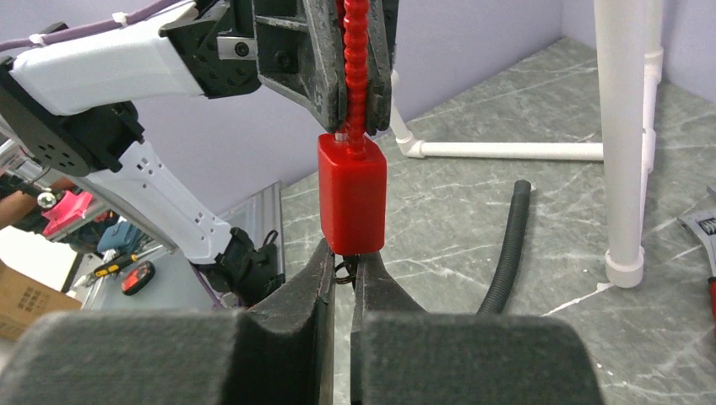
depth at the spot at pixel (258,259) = 68 cm
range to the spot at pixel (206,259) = 53 cm
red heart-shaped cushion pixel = no red heart-shaped cushion in view
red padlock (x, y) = (352,192)
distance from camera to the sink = can't see any sink
